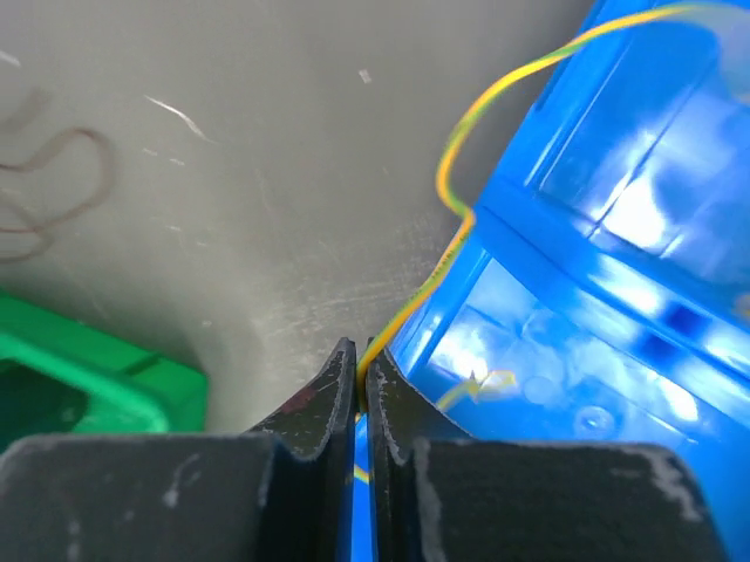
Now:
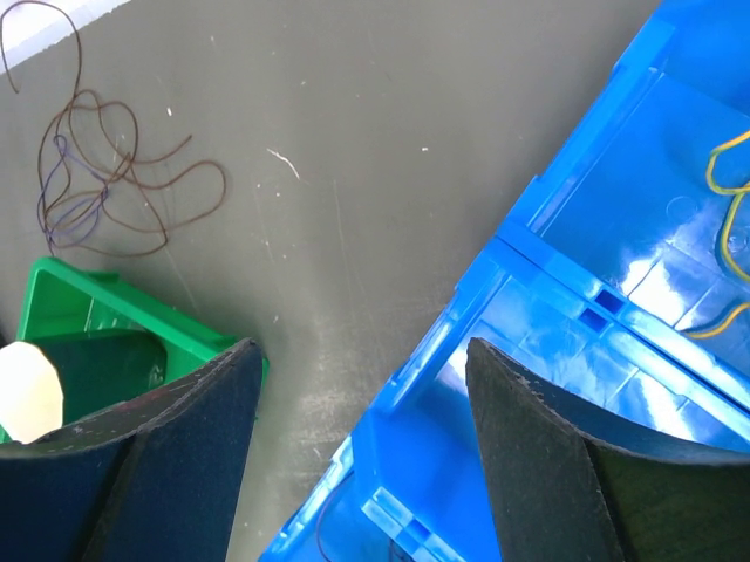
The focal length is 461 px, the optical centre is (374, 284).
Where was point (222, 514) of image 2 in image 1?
on the gripper
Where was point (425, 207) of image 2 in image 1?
[376, 161]
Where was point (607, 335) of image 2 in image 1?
[680, 370]
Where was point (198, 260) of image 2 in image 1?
[95, 259]
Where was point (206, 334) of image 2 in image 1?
[121, 357]
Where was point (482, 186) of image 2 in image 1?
[450, 123]
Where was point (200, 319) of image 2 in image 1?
[114, 332]
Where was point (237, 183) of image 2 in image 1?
[121, 152]
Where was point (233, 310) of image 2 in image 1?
[152, 318]
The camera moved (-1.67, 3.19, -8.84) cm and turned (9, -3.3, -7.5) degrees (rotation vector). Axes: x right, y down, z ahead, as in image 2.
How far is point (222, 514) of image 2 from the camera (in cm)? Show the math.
In image 1: it moves with the camera, so can't triangulate
Estimated depth ~ 10.9 cm
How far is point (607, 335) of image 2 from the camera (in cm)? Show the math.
In image 1: (680, 370)
Lens distortion: small
Corrected for the turn = (680, 370) rotated by (-9, 3.3, 7.5) degrees = (717, 499)
Disparity in y = 499 - 335 = 164 px
Pixels from centre = 499 - 284 = 215 px
Depth = (focal length * move down - pixels from centre * move ahead) / disparity = (461 * 3.19 - 215 * (-8.84)) / 164 = (1470.59 - (-1900.6)) / 164 = 3371.19 / 164 = 20.6 cm
